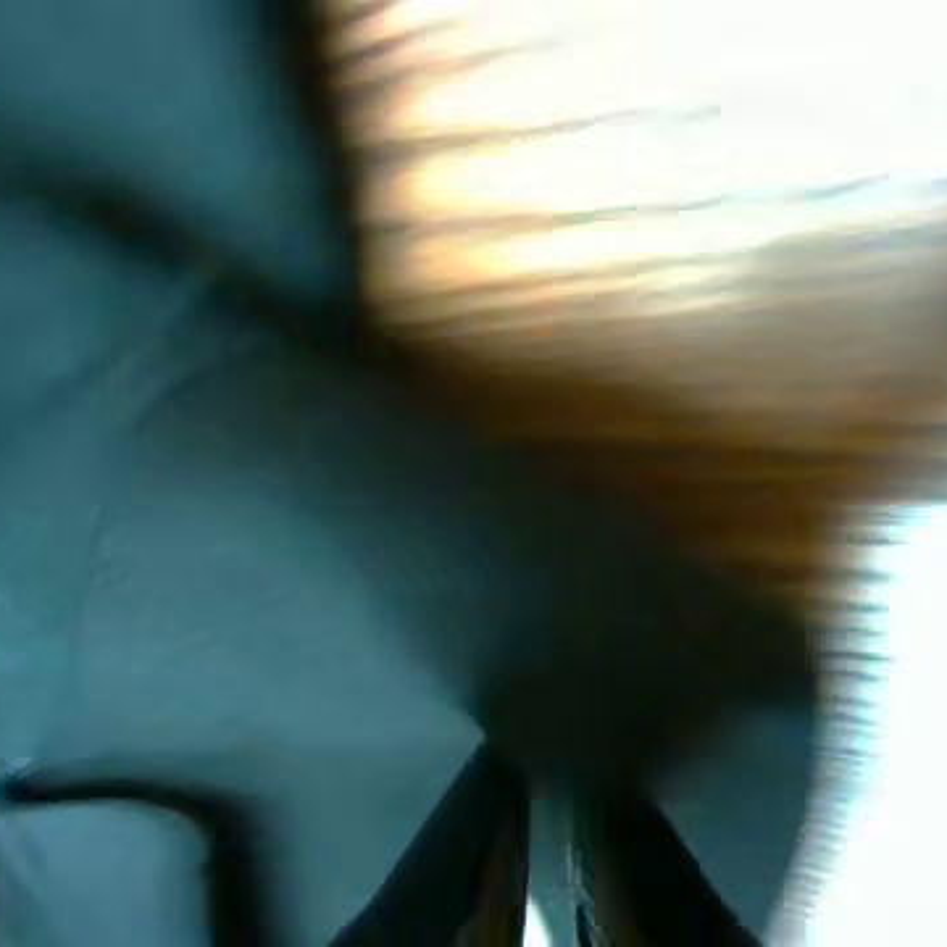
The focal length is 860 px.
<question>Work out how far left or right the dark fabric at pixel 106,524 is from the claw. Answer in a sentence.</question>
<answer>The lateral offset of the dark fabric at pixel 106,524 from the gripper fingertips is 7.0 cm to the left.</answer>
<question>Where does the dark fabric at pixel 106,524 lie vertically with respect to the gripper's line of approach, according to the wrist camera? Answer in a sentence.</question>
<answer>Seen from the wrist camera, the dark fabric at pixel 106,524 sits off the gripper axis vertically, at 0.7 cm up.</answer>
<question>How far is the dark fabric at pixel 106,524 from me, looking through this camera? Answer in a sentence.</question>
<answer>The dark fabric at pixel 106,524 is at a depth of 13.5 cm.</answer>
